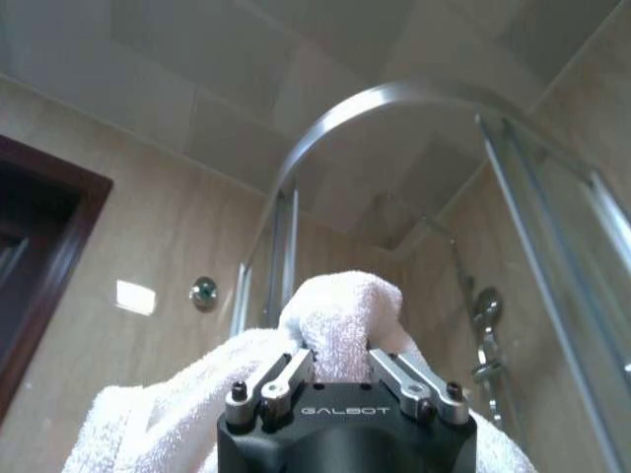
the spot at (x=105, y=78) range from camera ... 4.2 ft
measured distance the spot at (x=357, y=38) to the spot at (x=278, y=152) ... 1.6 ft
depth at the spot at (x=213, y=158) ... 4.9 ft
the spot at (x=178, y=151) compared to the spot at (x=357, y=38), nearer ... the spot at (x=357, y=38)
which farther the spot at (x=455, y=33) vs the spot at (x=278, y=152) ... the spot at (x=278, y=152)
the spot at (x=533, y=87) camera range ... 3.9 ft
